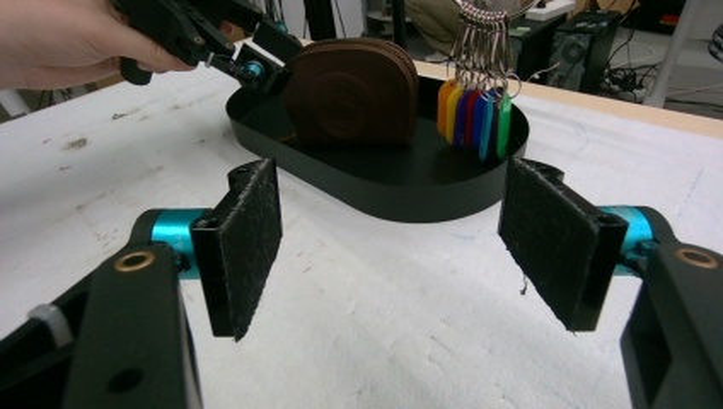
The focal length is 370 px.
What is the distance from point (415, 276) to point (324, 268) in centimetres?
5.4

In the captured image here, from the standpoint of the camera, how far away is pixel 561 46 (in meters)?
1.444

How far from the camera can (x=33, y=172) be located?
0.367 m

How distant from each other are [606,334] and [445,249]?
8.7 cm

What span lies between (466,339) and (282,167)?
0.201 m

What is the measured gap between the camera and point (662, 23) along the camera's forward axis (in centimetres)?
216.1

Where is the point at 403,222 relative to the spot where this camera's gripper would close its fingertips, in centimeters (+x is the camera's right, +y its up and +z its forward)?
(1.9, -0.6, 13.0)

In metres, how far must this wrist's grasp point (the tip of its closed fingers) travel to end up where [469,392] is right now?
0.093

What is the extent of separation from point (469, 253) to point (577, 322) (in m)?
0.138

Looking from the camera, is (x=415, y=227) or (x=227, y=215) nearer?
(x=227, y=215)

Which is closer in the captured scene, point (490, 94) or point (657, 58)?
point (490, 94)

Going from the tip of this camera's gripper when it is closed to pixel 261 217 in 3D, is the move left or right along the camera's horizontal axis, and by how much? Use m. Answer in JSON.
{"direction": "left", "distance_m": 0.035}

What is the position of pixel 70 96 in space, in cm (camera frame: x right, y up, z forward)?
(-150.2, 55.7, 190.1)

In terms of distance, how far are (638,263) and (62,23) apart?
323 millimetres

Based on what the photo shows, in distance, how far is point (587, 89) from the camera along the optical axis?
1.545 m

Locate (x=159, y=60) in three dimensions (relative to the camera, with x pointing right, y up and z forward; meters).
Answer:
(-0.143, 0.102, 0.261)

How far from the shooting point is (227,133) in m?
0.380

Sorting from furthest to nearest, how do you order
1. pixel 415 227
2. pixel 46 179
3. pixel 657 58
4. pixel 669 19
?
pixel 669 19, pixel 657 58, pixel 46 179, pixel 415 227

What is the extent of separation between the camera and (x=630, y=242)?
2.99 inches

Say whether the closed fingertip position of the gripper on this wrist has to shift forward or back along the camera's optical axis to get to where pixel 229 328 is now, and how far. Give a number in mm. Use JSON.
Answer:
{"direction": "back", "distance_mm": 31}

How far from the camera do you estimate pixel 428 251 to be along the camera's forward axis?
220 millimetres

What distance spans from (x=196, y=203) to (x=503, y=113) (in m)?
0.237

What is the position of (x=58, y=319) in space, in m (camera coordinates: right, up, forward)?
(-0.055, -0.021, 0.067)

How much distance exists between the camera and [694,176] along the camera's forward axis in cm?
24.1

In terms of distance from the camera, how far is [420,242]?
8.91 inches

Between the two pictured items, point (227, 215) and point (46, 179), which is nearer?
point (227, 215)

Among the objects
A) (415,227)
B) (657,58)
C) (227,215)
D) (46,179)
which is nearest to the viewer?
(227,215)
